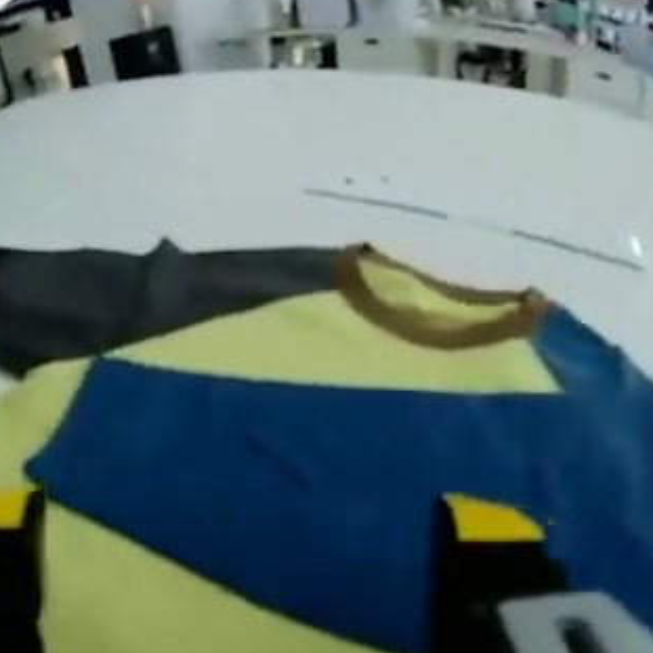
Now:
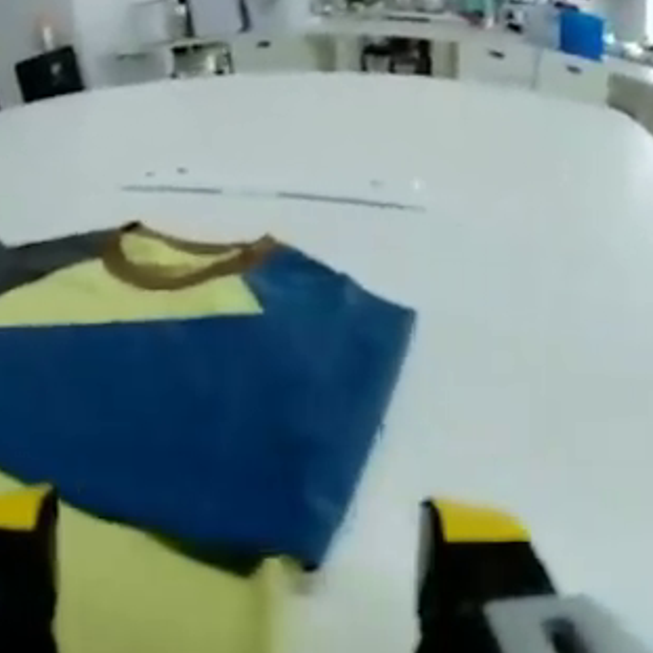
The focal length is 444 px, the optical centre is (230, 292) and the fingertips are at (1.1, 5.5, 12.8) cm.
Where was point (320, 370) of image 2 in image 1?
[632, 471]
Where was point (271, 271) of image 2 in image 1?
[554, 338]
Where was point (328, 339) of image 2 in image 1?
[629, 430]
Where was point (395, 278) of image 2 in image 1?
[646, 349]
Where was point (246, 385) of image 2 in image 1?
[568, 490]
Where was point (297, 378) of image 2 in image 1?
[613, 481]
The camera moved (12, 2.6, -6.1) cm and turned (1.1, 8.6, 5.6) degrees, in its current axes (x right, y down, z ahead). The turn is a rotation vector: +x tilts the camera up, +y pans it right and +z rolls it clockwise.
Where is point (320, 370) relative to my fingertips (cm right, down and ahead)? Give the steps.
Match in image 1: (632, 471)
Lens distortion: too large to triangulate
Depth ≈ 20.8 cm
Right of the camera = (x - centre x) × depth / focal length = (320 - 230) × 20.8 / 444 = 4.2 cm
Down from the camera = (y - centre y) × depth / focal length = (370 - 292) × 20.8 / 444 = 3.7 cm
Offset = (right, down, depth) - fingertips = (4.2, 3.7, 20.8) - (1.1, 5.5, 12.8) = (3.1, -1.8, 8.0) cm
Would closing now pinch that exact spot? no
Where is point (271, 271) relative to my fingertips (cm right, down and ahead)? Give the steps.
Match in image 1: (554, 338)
Lens distortion: too large to triangulate
Depth ≈ 28.1 cm
Right of the camera = (x - centre x) × depth / focal length = (271 - 230) × 28.1 / 444 = 2.6 cm
Down from the camera = (y - centre y) × depth / focal length = (271 - 292) × 28.1 / 444 = -1.3 cm
Offset = (right, down, depth) - fingertips = (2.6, -1.3, 28.1) - (1.1, 5.5, 12.8) = (1.5, -6.8, 15.3) cm
Would closing now pinch that exact spot? no
